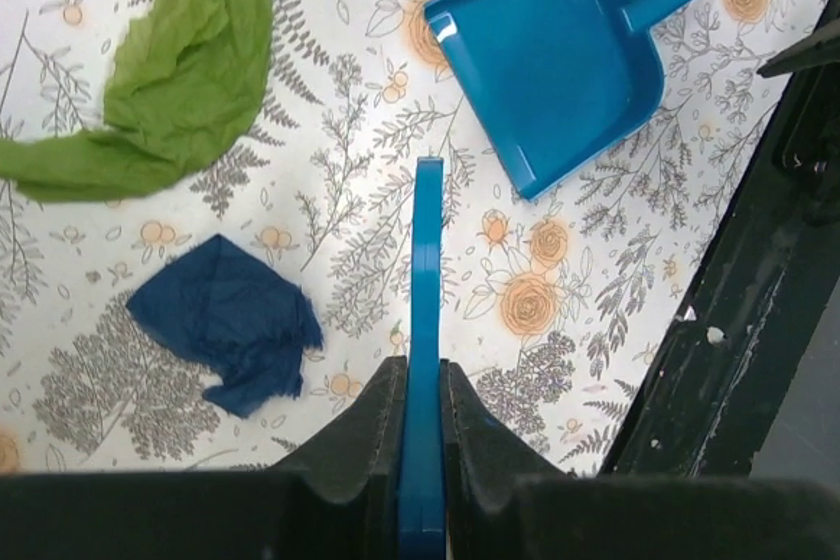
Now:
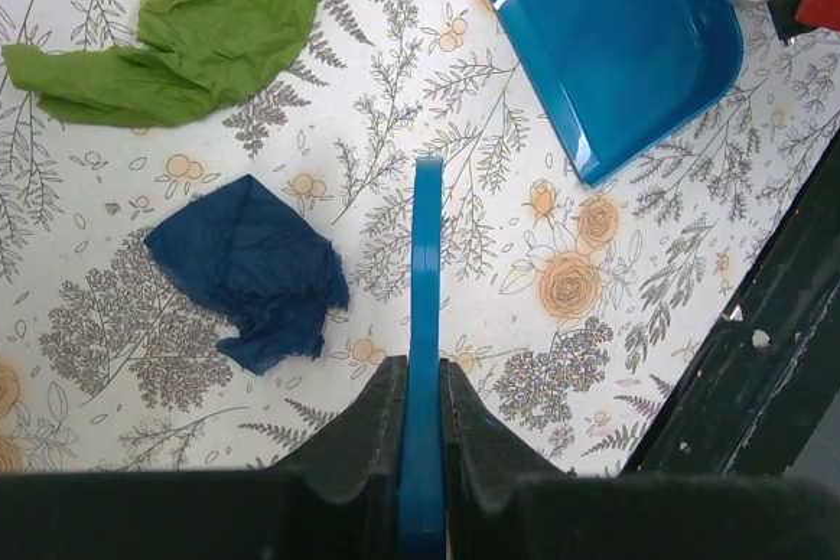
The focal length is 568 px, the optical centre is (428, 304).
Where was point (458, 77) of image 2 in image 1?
[404, 124]
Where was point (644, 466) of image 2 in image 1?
[620, 466]
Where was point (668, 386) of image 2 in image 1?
[633, 388]
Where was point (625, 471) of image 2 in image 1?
[602, 472]
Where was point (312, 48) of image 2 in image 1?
[266, 112]
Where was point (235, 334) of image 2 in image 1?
[219, 382]
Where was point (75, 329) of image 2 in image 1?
[67, 393]
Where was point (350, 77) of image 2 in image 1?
[303, 135]
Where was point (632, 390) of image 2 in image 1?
[600, 395]
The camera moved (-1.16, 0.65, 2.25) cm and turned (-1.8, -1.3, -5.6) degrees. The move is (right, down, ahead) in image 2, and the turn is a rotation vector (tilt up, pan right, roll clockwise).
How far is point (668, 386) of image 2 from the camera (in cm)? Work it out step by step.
Same point in image 1: (633, 388)
Lens distortion: small
Corrected for the turn = (633, 388) rotated by (1.8, 1.3, 5.6) degrees = (638, 391)
Shift in x = 638 − 668 = -30 px
Pixels from centre = 638 − 428 = 210 px
Depth = (focal length × move right − pixels from centre × move ahead) ÷ shift = (568 × (-1.16) − 210 × 2.25) ÷ (-30) = (-658.88 − 472.5) ÷ (-30) = -1131.38 ÷ (-30) = 37.7 cm
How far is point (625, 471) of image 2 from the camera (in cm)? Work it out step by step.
Same point in image 1: (602, 472)
Lens distortion: small
Corrected for the turn = (602, 472) rotated by (1.8, 1.3, 5.6) degrees = (598, 471)
Shift in x = 598 − 625 = -27 px
Pixels from centre = 598 − 428 = 170 px
Depth = (focal length × move right − pixels from centre × move ahead) ÷ shift = (568 × (-1.16) − 170 × 2.25) ÷ (-27) = (-658.88 − 382.5) ÷ (-27) = -1041.38 ÷ (-27) = 38.6 cm
